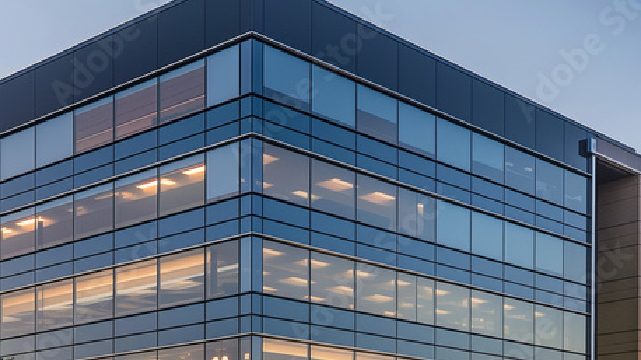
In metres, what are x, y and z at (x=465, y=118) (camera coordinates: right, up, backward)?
(7.16, 3.04, -55.70)

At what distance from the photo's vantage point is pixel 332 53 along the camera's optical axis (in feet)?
157

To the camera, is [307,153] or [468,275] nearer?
[307,153]

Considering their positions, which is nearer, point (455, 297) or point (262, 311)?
point (262, 311)

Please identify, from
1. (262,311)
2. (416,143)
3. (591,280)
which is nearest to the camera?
(262,311)

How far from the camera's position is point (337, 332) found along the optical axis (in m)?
47.3

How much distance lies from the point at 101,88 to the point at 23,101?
6.02 metres

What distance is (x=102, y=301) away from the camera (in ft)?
161

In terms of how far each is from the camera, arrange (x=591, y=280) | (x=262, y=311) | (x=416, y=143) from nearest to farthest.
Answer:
(x=262, y=311), (x=416, y=143), (x=591, y=280)

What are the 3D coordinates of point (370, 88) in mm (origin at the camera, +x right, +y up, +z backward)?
(2194, 4073, -49857)

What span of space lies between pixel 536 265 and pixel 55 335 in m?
26.2

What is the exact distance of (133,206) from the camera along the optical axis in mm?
47893

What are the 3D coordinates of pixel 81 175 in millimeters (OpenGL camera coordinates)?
(-11114, 217, -50321)

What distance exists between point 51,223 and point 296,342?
569 inches

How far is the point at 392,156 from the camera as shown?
50887 mm

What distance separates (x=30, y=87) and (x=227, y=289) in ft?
54.9

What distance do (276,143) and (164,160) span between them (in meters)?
5.31

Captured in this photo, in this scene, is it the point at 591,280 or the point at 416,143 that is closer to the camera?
the point at 416,143

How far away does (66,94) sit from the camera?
168 feet

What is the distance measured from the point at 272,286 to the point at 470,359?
15.6 meters

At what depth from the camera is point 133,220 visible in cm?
4783

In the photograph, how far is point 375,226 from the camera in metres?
49.7

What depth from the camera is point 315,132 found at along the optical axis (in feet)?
154
